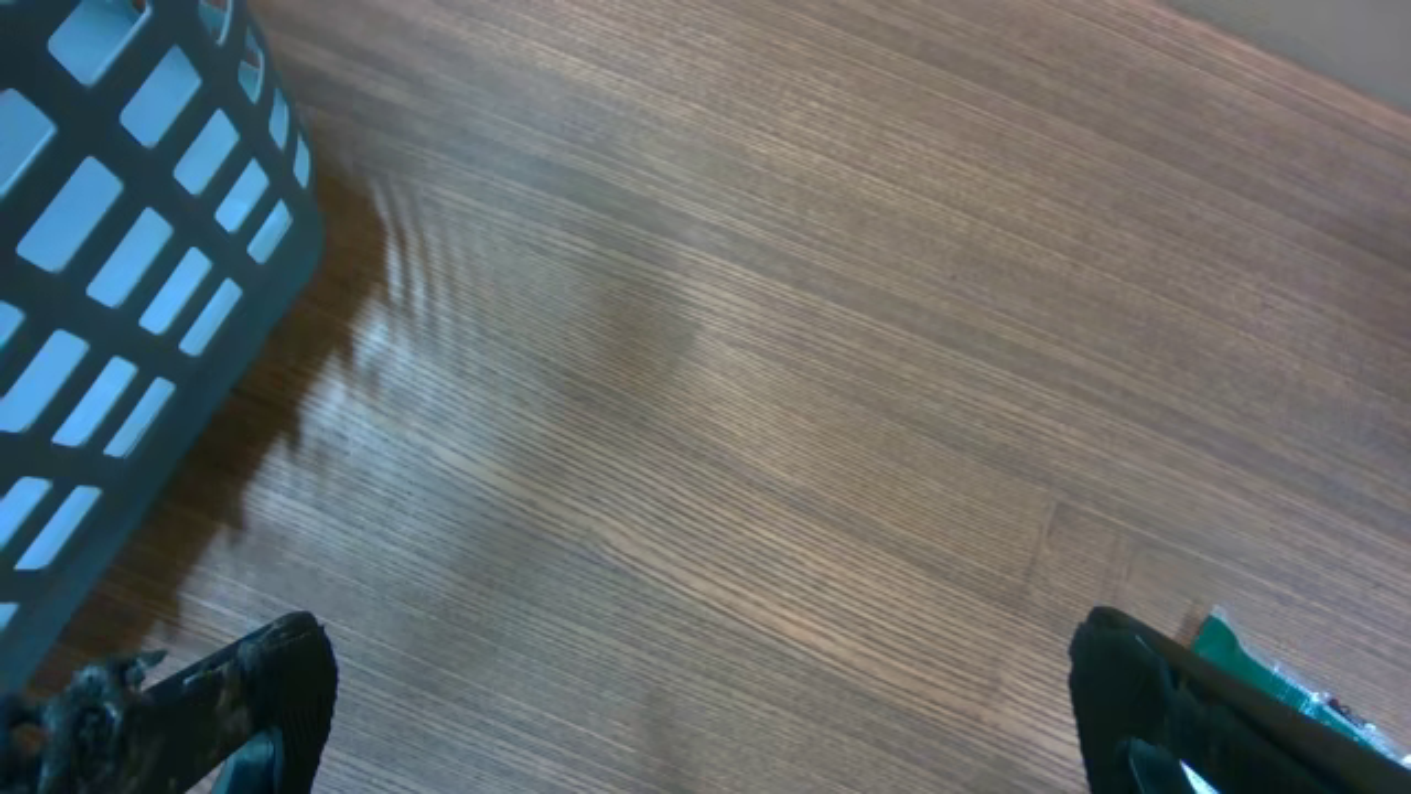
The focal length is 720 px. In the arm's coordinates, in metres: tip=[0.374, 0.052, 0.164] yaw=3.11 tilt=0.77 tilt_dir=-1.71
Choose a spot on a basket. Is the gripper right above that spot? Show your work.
Basket: pixel (159, 212)
Where the gripper would land: (655, 633)
Offset right in the picture: about -0.136 m
Offset up in the picture: about 0.105 m
Picture right, in the arm's axes = (cos(yaw), sin(yaw)) = (cos(3.11), sin(3.11)) = (-1.000, 0.032)
Picture up, in the arm's axes = (-sin(yaw), cos(yaw)) = (-0.032, -1.000)
Move = offset right * picture right + offset up * picture up = -0.136 * (-1.000, 0.032) + 0.105 * (-0.032, -1.000) = (0.133, -0.109) m
New position = tip + move = (0.374, 0.052) + (0.133, -0.109) = (0.507, -0.057) m
Distance to move = sqrt(0.133^2 + (-0.109)^2) = 0.172 m
Lined up (within 0.02 m)? 0.172 >= 0.02, so no
